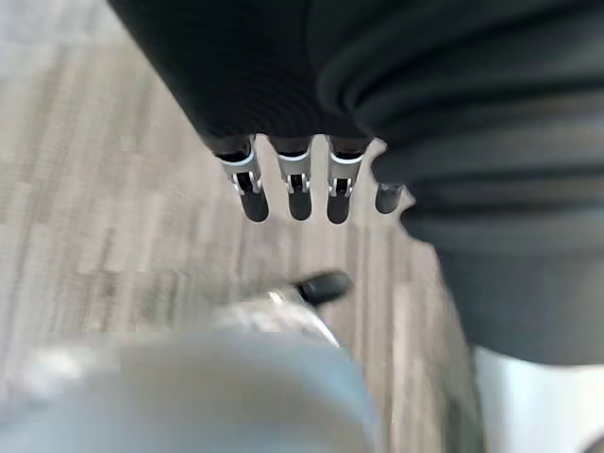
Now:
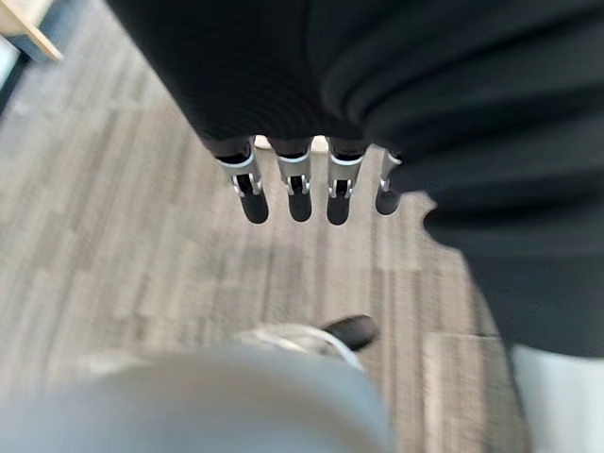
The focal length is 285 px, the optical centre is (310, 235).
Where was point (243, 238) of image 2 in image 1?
[215, 193]
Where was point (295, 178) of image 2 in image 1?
on the gripper
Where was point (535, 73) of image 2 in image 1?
on the gripper
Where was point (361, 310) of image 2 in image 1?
[337, 264]
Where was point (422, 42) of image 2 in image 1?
on the gripper
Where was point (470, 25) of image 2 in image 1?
on the gripper
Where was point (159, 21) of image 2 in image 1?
on the gripper
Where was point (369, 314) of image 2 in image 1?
[344, 268]
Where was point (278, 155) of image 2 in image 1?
on the gripper
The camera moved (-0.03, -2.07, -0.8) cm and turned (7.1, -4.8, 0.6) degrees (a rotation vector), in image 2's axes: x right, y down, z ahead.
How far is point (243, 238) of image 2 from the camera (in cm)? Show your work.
Match in image 1: (215, 193)
Lens distortion: small
Without the rotation = (215, 193) rotated by (-7.1, 4.8, -0.6) degrees = (241, 230)
Parallax in y = 230 - 238 = -8 px, too small to triangulate
Depth ~ 63.2 cm
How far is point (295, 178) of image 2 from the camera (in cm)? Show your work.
Match in image 1: it moves with the camera, so can't triangulate
Depth ~ 15.4 cm
